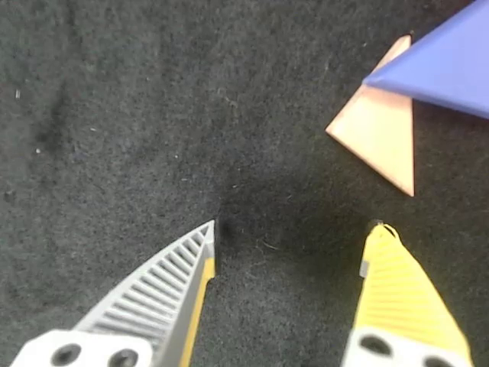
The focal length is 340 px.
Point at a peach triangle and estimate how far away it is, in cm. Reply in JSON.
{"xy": [383, 129], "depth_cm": 11.2}
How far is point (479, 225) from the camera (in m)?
0.13
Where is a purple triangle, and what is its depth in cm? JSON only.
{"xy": [444, 65], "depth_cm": 10.0}
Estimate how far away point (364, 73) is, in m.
0.11
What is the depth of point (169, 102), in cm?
11.6
